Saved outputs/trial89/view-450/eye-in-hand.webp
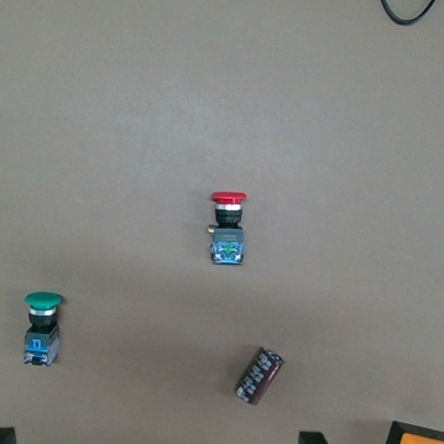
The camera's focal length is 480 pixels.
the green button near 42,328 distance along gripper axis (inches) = 14.6
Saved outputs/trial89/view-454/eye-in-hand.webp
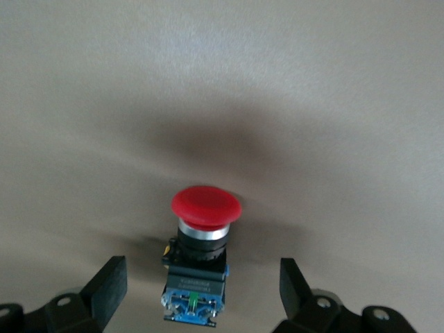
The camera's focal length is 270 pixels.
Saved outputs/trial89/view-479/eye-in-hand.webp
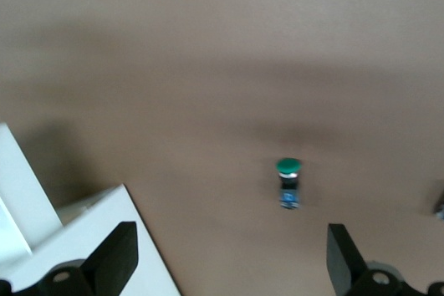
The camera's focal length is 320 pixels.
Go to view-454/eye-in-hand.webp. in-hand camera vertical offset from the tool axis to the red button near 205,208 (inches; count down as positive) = -1.6
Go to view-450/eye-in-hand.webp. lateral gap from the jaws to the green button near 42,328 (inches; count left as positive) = 6.1
